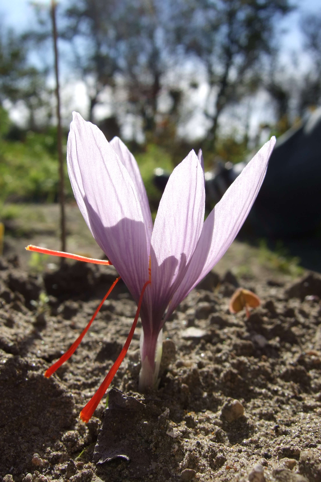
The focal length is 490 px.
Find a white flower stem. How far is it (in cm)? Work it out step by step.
Position in the image: (149, 365)
Opposite edges: (145, 389), (161, 329)
Size in the image = sqrt((161 - 145)**2 + (389 - 329)**2) = 62 px
Actual size ~ 1.5 cm
Distance = focal length * actual size / size in the image = 490 * 1.5 / 62 = 11.9 cm
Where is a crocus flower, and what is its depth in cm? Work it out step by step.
Position in the image: (159, 243)
Opposite edges: (118, 139), (154, 385)
Size in the image = sqrt((154 - 118)**2 + (385 - 139)**2) = 249 px
Actual size ~ 5.2 cm
Distance = focal length * actual size / size in the image = 490 * 5.2 / 249 = 10.2 cm
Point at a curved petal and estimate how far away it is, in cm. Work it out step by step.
Position in the image: (108, 202)
Opposite edges: (74, 114), (137, 300)
Size in the image = sqrt((137 - 74)**2 + (300 - 114)**2) = 196 px
Actual size ~ 4.0 cm
Distance = focal length * actual size / size in the image = 490 * 4.0 / 196 = 10.0 cm
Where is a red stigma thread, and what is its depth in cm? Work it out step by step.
Position in the image: (112, 370)
Opposite edges: (85, 422), (150, 280)
Size in the image = sqrt((150 - 85)**2 + (422 - 280)**2) = 156 px
Actual size ~ 3.2 cm
Distance = focal length * actual size / size in the image = 490 * 3.2 / 156 = 10.1 cm
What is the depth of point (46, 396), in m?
0.12
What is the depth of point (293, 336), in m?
0.17
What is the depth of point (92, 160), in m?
0.10
